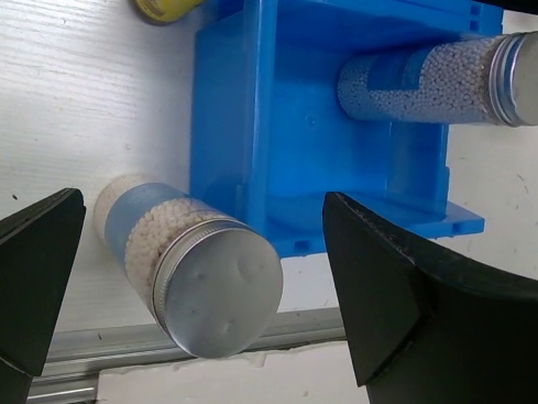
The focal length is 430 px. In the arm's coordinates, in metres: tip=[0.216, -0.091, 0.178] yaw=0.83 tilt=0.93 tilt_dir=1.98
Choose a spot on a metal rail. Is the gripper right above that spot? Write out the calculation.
Metal rail: pixel (149, 351)
Where the gripper would land: (95, 161)
Gap right in the picture ~ 0.037 m
Gap up in the picture ~ -0.149 m
Picture right, in the arm's axes = (cos(yaw), sin(yaw)) = (cos(0.83), sin(0.83)) = (0.675, 0.738)
Picture up, in the arm's axes = (-sin(yaw), cos(yaw)) = (-0.738, 0.675)
Move = gap right * picture right + gap up * picture up = 0.037 * (0.675, 0.738) + (-0.149) * (-0.738, 0.675) = (0.135, -0.073) m
Target = tip + move = (0.216, -0.091) + (0.135, -0.073) = (0.351, -0.164) m
Distance to move = sqrt(0.135**2 + (-0.073)**2) = 0.153 m
Lined up (within 0.02 m)? 0.153 >= 0.02, so no
